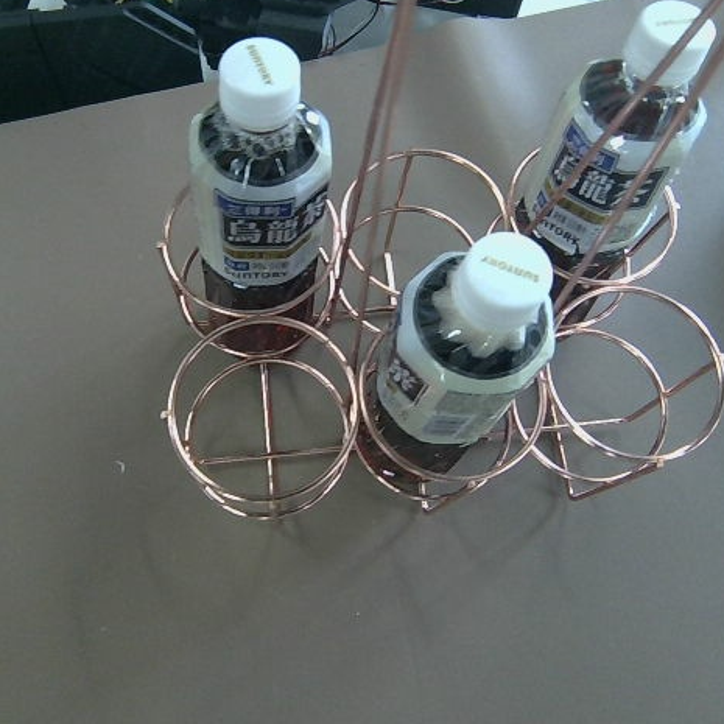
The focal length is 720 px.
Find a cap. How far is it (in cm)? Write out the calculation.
Pixel: (257, 69)
Endpoints: (259, 38), (259, 131)
Size in the image = 131 − 38 = 93 px
Real size ≈ 3.4 cm
Distance = focal length × real size ÷ size in the image = 720 × 3.4 ÷ 93 = 26.3 cm
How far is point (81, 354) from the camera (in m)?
0.46
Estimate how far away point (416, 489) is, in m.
0.44
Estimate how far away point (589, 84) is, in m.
0.32
